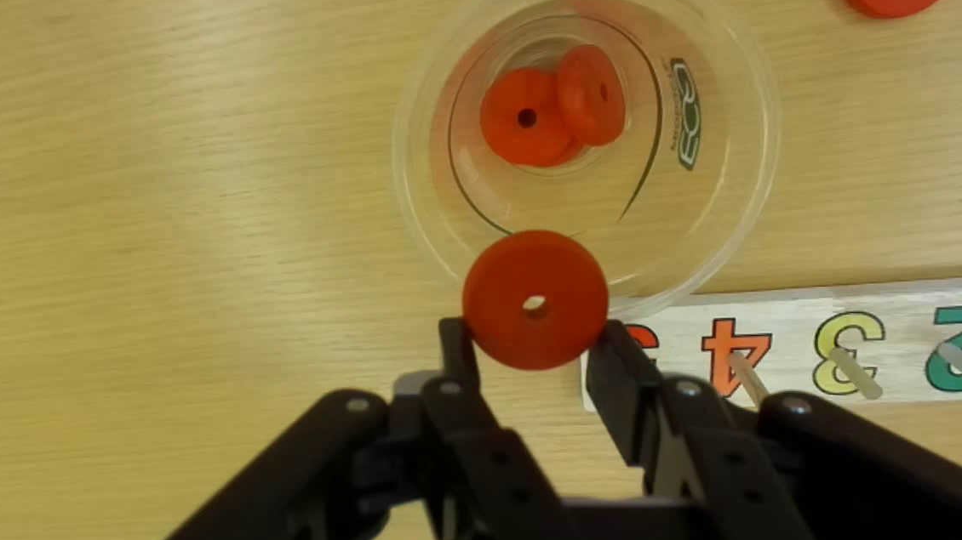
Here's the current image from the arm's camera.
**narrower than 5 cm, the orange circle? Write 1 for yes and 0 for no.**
1

